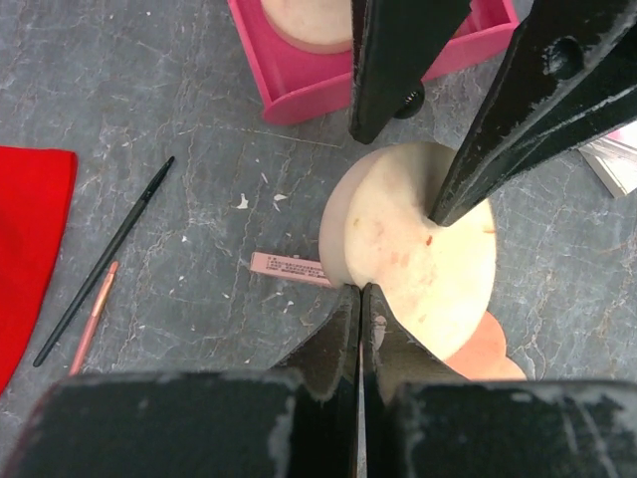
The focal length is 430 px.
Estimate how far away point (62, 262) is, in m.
0.286
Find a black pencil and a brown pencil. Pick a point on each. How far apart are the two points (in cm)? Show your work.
Black pencil: at (151, 188), depth ≈ 29.1 cm
Brown pencil: at (84, 346), depth ≈ 27.9 cm
Difference across the image ≈ 11.1 cm
Depth difference = 29.1 − 27.9 = 1.2 cm
Straight-line distance = √(difference across the image² + depth difference²) = √(11.1² + 1.2²) = 11.2 cm
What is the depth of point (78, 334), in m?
0.282
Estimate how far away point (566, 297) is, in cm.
29.8
